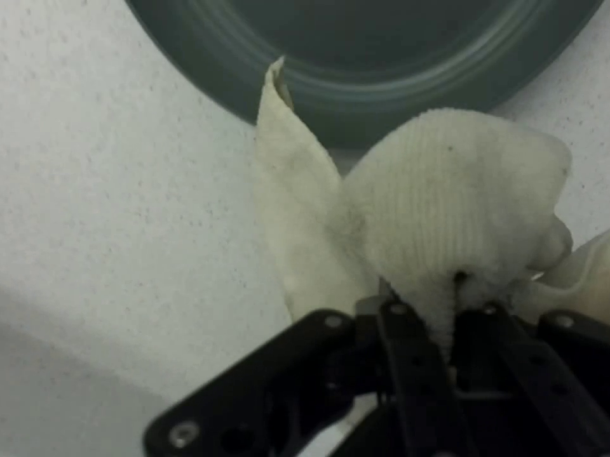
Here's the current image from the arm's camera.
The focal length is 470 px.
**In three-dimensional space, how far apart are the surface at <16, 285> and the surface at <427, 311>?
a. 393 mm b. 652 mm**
a.

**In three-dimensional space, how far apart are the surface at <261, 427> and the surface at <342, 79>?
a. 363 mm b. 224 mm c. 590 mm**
b.

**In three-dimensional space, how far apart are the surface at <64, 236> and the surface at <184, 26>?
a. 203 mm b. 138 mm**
a.

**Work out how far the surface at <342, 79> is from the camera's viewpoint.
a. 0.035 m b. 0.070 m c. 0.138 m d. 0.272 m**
d.

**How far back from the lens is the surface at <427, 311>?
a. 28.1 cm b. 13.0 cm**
b.

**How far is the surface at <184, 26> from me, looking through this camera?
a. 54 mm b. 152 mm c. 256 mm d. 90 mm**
c.

